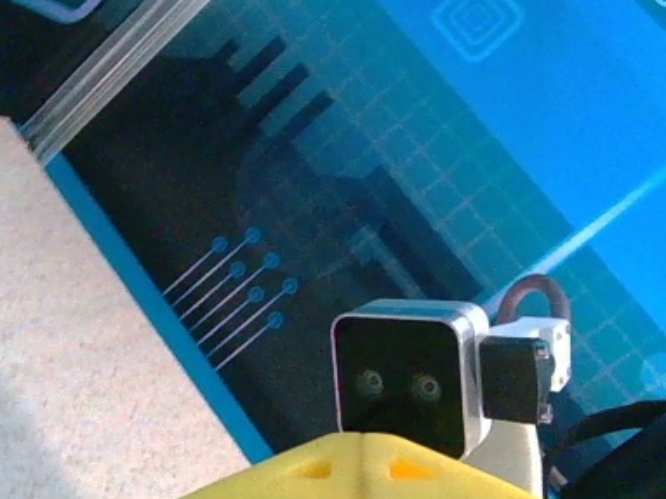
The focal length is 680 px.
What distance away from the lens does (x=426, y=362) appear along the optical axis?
18.9 centimetres

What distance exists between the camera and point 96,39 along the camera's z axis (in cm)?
79.9

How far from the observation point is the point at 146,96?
83.6 centimetres

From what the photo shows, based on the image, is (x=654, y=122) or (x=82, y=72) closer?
(x=654, y=122)

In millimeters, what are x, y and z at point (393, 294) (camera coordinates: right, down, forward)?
(67, 49, 746)

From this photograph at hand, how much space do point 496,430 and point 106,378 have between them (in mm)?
506

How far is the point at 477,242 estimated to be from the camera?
2.357ft

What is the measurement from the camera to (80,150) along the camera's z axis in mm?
868

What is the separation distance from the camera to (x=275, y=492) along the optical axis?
7.4 centimetres

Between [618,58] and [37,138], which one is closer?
[618,58]

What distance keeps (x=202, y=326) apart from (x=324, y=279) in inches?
6.44

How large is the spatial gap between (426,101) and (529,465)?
0.58 metres

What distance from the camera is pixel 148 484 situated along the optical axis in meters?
0.58

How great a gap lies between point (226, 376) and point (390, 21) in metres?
0.45

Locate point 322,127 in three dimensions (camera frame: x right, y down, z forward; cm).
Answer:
(-1.2, -13.9, 76.9)

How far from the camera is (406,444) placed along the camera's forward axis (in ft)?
0.28

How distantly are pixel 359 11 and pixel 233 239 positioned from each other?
0.30 meters

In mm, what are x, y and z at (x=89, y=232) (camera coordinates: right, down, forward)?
(-290, -21, 813)

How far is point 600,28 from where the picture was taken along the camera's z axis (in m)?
0.68

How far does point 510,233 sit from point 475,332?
1.774 ft

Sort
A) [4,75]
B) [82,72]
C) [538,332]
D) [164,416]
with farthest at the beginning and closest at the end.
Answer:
[82,72], [4,75], [164,416], [538,332]

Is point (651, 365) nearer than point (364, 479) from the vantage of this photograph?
No

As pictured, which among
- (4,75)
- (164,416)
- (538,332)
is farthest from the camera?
(4,75)
